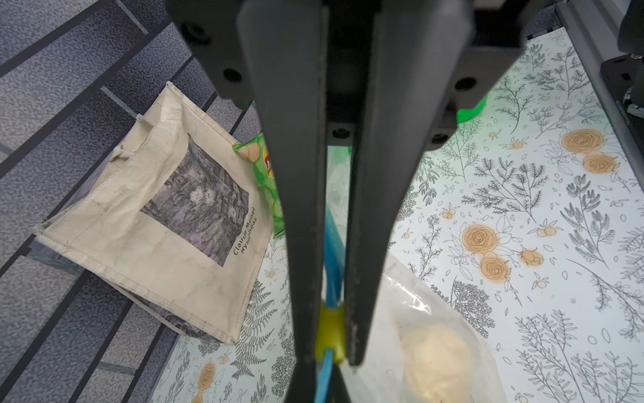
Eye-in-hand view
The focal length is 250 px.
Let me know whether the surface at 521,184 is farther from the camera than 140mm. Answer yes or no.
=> Yes.
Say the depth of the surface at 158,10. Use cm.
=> 59.4cm.
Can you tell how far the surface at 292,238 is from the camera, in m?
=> 0.067m.
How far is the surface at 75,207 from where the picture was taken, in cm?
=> 29.8cm.
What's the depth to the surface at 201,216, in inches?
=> 15.8in.
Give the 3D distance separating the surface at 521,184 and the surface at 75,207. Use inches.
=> 22.7in.
